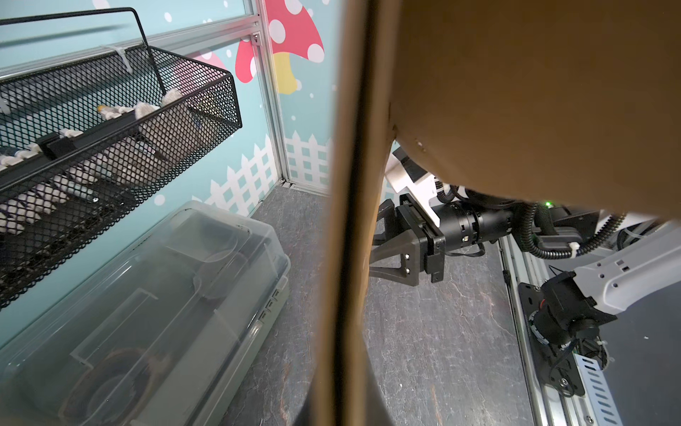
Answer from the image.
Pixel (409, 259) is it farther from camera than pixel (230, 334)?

No.

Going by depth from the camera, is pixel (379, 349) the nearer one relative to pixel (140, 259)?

No.

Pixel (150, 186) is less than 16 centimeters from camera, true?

No.

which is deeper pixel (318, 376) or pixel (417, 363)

Pixel (417, 363).

